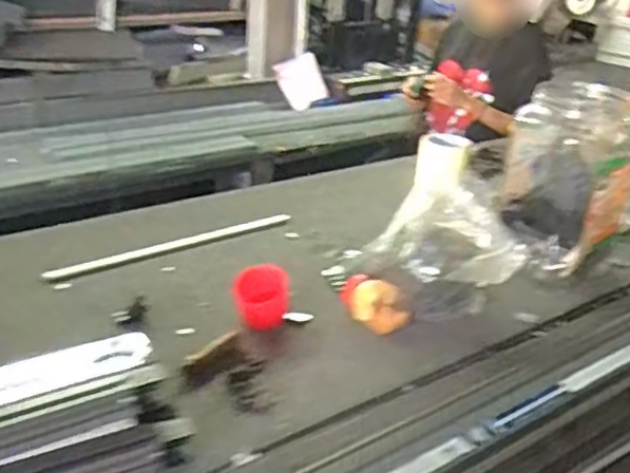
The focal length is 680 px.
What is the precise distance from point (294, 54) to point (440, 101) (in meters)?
0.649

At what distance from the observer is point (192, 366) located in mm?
778

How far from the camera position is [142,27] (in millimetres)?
2061

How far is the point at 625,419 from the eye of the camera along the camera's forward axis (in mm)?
746

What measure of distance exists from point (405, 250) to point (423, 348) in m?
0.130

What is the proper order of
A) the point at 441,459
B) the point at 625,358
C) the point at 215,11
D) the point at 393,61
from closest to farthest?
the point at 441,459 → the point at 625,358 → the point at 215,11 → the point at 393,61

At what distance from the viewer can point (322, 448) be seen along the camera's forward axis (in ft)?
2.193

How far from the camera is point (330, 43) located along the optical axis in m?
2.424

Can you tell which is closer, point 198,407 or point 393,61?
point 198,407

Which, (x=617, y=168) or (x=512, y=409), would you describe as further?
(x=617, y=168)

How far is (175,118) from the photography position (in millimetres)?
2126

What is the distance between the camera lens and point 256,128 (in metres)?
2.153

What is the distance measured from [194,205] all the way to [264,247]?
0.637 feet

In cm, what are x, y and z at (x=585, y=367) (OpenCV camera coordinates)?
(32.5, 15.8, 81.8)

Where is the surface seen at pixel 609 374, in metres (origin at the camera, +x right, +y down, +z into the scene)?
(0.349, 0.163, 0.808)

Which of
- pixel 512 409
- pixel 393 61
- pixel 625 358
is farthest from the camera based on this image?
pixel 393 61

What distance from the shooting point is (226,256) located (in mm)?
1063

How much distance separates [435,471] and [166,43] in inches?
70.44

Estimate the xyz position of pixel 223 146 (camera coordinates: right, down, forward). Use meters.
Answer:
(-0.258, -0.253, 1.910)

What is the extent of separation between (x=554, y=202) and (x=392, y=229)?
0.257m

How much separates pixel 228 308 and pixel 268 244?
0.640ft

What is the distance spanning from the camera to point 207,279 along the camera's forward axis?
3.223 feet

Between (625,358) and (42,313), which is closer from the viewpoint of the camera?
(625,358)
